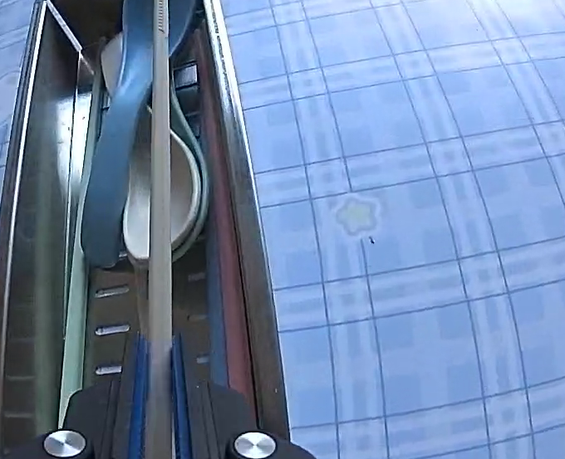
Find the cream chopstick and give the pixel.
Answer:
(159, 194)

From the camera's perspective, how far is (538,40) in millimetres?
219

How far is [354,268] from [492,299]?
0.174 feet

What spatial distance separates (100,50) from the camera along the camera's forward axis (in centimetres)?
25.3

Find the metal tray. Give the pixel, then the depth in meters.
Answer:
(27, 194), 0.182 meters

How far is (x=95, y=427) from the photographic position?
0.271 feet

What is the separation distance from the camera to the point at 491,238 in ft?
0.601

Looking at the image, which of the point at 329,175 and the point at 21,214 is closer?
the point at 21,214

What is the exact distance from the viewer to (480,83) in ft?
0.699

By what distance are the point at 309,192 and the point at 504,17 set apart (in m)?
0.142

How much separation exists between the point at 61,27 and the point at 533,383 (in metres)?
0.270

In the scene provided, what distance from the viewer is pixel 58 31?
233mm

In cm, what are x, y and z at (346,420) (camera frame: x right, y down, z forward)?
(2.4, 6.3, 16.4)

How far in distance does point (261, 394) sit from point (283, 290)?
0.059 metres

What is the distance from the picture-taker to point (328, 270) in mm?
188

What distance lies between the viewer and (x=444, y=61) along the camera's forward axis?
0.725 ft

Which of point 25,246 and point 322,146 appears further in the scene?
point 322,146

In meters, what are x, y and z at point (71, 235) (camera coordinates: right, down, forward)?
(-0.089, 0.003, 0.203)

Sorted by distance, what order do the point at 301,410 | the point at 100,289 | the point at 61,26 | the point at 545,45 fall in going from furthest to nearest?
the point at 61,26 > the point at 545,45 > the point at 100,289 > the point at 301,410
